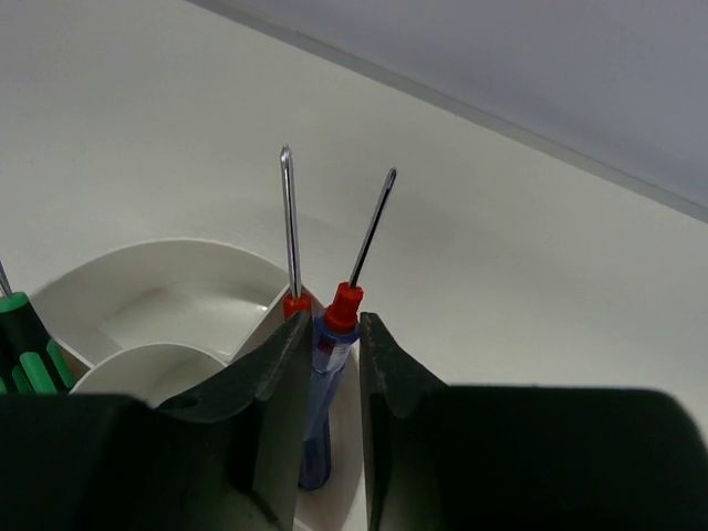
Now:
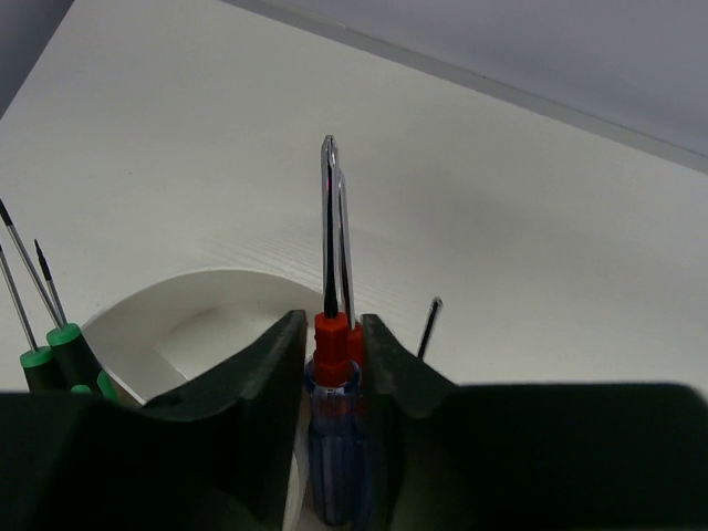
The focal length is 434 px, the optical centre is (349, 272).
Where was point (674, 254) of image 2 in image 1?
[589, 256]
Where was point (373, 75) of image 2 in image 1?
[327, 79]
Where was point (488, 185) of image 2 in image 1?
[431, 187]
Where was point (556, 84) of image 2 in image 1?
[493, 99]
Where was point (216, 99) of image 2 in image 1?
[172, 91]
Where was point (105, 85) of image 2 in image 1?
[55, 69]
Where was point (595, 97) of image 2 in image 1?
[526, 114]
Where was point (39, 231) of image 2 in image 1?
out of view
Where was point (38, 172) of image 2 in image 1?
out of view
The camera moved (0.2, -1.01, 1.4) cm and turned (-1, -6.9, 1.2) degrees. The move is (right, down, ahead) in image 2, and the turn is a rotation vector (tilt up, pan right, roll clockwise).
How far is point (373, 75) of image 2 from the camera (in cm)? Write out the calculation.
Match in image 1: (327, 79)
Lens distortion: small
Without the rotation = (327, 79) rotated by (1, 6.9, -1.2) degrees = (375, 70)
Parallax in y = 70 − 75 = -5 px, too small to triangulate
Estimated depth ≈ 29.6 cm
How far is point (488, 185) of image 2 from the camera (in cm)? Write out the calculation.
Match in image 1: (431, 187)
Lens distortion: small
Without the rotation = (431, 187) rotated by (1, 6.9, -1.2) degrees = (485, 174)
Parallax in y = 174 − 185 = -11 px
Pixels from centre = 174 − 272 = -98 px
Depth = (focal length × move down − pixels from centre × move ahead) / parallax = (434 × (-1.01) − (-98) × 1.4) / (-11) = (-438.34 − (-137.2)) / (-11) = -301.14 / (-11) = 27.4 cm
